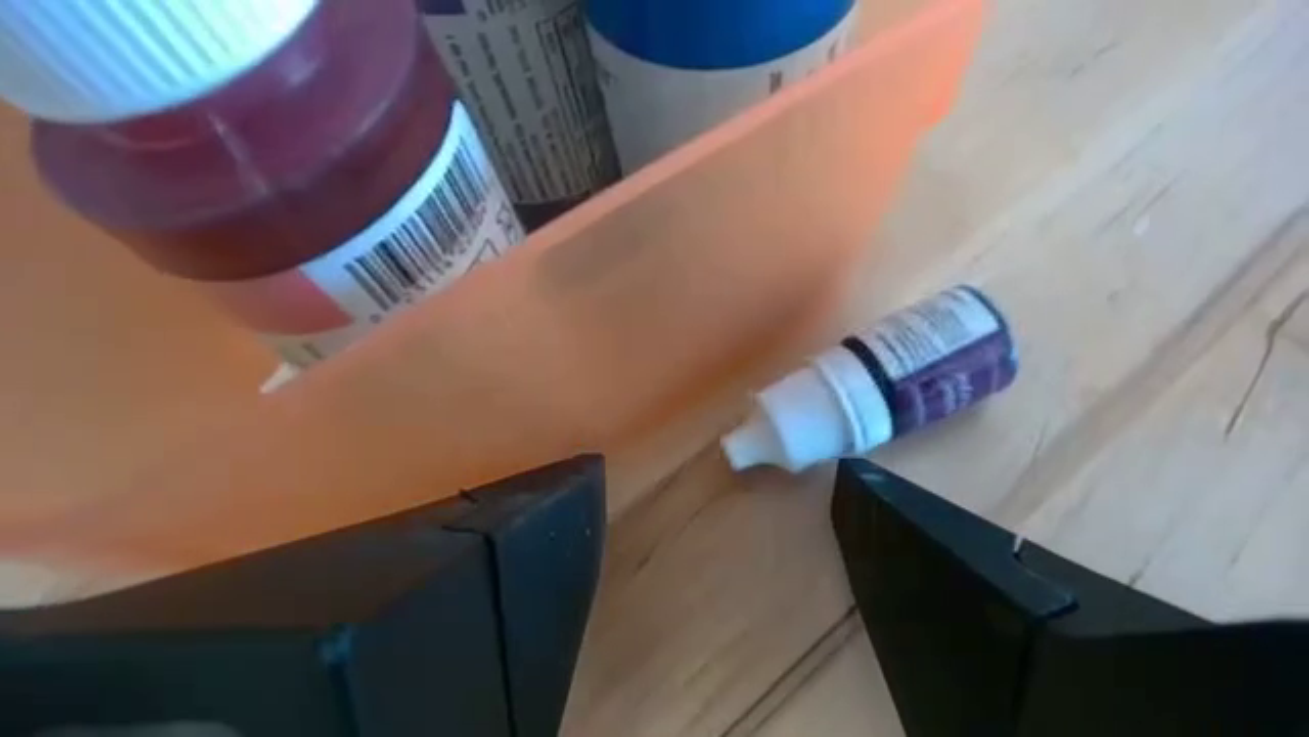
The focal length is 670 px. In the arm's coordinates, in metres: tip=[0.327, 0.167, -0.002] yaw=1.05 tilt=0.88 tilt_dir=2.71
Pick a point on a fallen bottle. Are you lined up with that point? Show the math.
Fallen bottle: at (880, 385)
Where the gripper would land if lowered vertically: (732, 495)
Gap right in the picture ≈ 0.023 m
Gap up in the picture ≈ 0.010 m
Picture right, in the arm's axes = (cos(yaw), sin(yaw)) = (cos(1.05), sin(1.05)) = (0.498, 0.867)
Picture up, in the arm's axes = (-sin(yaw), cos(yaw)) = (-0.867, 0.498)
Move = gap right · picture right + gap up · picture up = 0.023 · (0.498, 0.867) + 0.010 · (-0.867, 0.498) = (0.003, 0.025) m
New position = tip + move = (0.327, 0.167) + (0.003, 0.025) = (0.330, 0.192) m
Length of the move = √(0.003² + 0.025²) = 0.025 m
Lined up (within 0.02 m)? 0.025 ≥ 0.02, so no
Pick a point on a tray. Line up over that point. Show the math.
Tray: at (675, 226)
Where the gripper would land if lowered vertically: (732, 495)
Gap right in the picture ≈ -0.005 m
Gap up in the picture ≈ 0.012 m
Picture right, in the arm's axes = (cos(yaw), sin(yaw)) = (cos(1.05), sin(1.05)) = (0.498, 0.867)
Picture up, in the arm's axes = (-sin(yaw), cos(yaw)) = (-0.867, 0.498)
Move = gap right · picture right + gap up · picture up = -0.005 · (0.498, 0.867) + 0.012 · (-0.867, 0.498) = (-0.013, 0.002) m
New position = tip + move = (0.327, 0.167) + (-0.013, 0.002) = (0.314, 0.169) m
Length of the move = √((-0.013)² + 0.002²) = 0.013 m
Lined up to begin with (within 0.02 m)? 0.013 < 0.02, so yes
